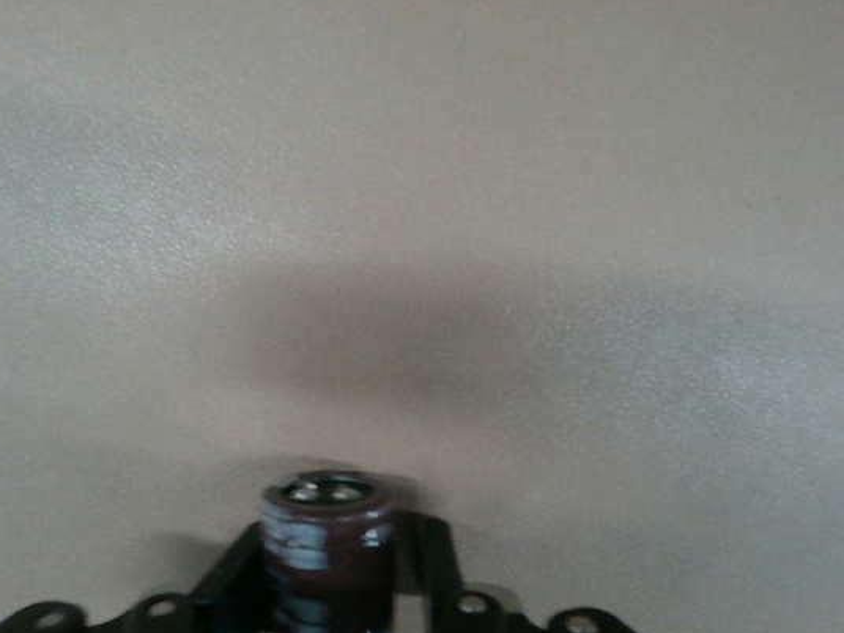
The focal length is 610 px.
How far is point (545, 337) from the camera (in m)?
0.153
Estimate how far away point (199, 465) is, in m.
0.152
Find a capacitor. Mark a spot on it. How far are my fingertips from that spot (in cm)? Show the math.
Where the fingertips would meet: pixel (344, 576), depth ≈ 16.4 cm
Capacitor: pixel (326, 520), depth ≈ 12.8 cm
Ahead = object depth - fingertip depth = 12.8 - 16.4 = -3.6 cm
Right of the fingertips ≈ -0.2 cm
Down from the fingertips ≈ -2.5 cm
Straight-line distance = √(ahead² + right² + down²) = √((-3.6)² + (-0.2)² + (-2.5)²) = 4.4 cm
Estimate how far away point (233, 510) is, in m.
0.154
